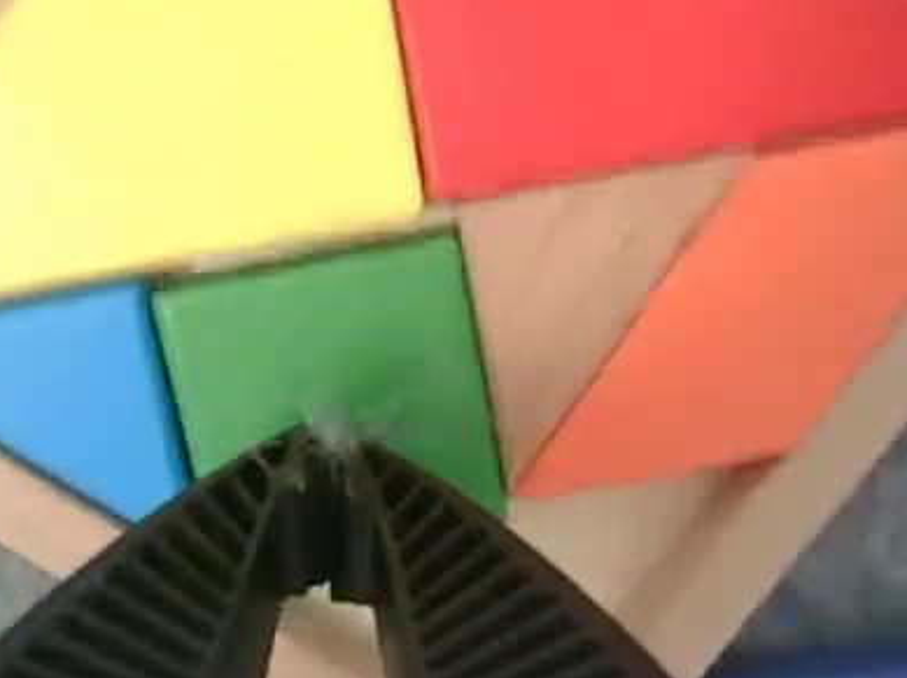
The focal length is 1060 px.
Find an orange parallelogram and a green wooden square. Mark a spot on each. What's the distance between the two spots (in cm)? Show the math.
Orange parallelogram: at (784, 294), depth ~ 12.2 cm
Green wooden square: at (329, 348), depth ~ 12.1 cm
Gap across the image ~ 5.3 cm
Depth gap = 12.2 - 12.1 = 0.1 cm
Straight-line distance = sqrt(gap across the image**2 + depth gap**2) = sqrt(5.3**2 + 0.1**2) = 5.3 cm
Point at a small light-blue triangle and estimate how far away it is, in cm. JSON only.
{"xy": [26, 387], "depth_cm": 12.3}
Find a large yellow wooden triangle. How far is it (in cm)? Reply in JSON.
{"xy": [180, 59], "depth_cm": 11.6}
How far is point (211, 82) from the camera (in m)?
0.116
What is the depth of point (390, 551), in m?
0.104
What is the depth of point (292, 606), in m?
0.134
